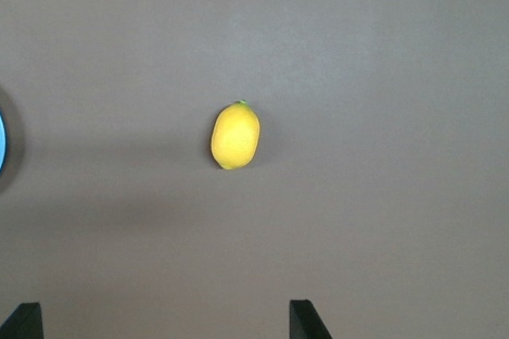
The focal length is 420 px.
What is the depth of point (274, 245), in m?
0.61
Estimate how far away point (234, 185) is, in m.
0.60
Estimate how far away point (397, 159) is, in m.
0.59
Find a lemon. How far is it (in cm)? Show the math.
Position in the image: (237, 129)
Opposite edges: (229, 168), (242, 100)
Size in the image = sqrt((242 - 229)^2 + (168 - 100)^2) = 69 px
Real size ≈ 9.0 cm
Depth = focal length * real size / size in the image = 420 * 9.0 / 69 = 54.8 cm
